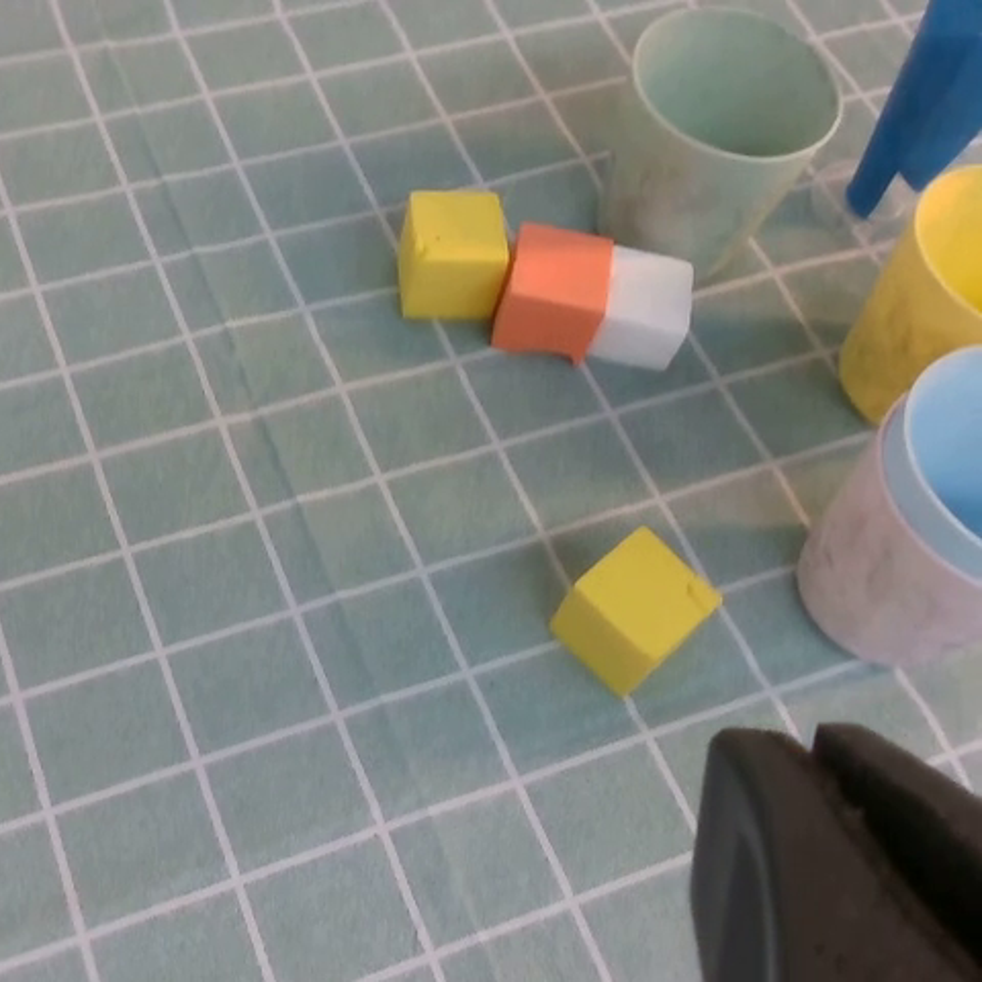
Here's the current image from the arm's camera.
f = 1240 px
(1) Using only one horizontal arrow key, which one, left or right, walks a crosshair from the yellow cup at column 921, row 316 onto the yellow block at column 639, row 602?
Solution: left
(2) Which way should the gripper drift, left or right, to steer clear of the yellow block at column 639, row 602?
Solution: left
(3) Suppose you tipped the photo onto its side so its top edge faced right. Which of the yellow cup at column 921, row 316 or the pink cup at column 880, row 592 would sit nearer the right edge?
Solution: the yellow cup
